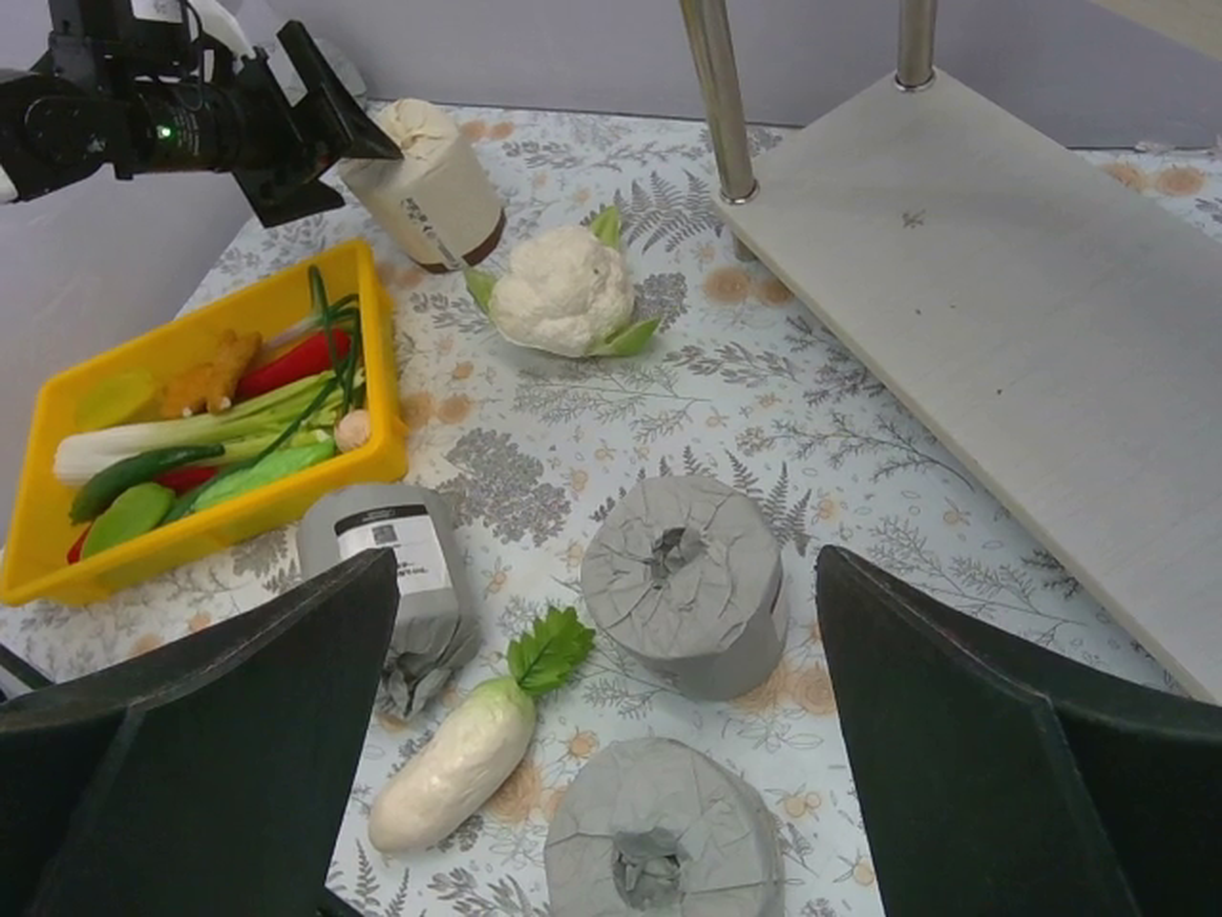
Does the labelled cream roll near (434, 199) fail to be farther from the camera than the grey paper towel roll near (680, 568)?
no
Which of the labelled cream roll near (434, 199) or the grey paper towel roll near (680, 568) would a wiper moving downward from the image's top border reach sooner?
the labelled cream roll
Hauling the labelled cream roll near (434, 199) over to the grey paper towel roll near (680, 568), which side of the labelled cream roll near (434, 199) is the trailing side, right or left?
left
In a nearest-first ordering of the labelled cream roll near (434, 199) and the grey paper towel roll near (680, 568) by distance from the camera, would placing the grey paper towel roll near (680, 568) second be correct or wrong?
wrong
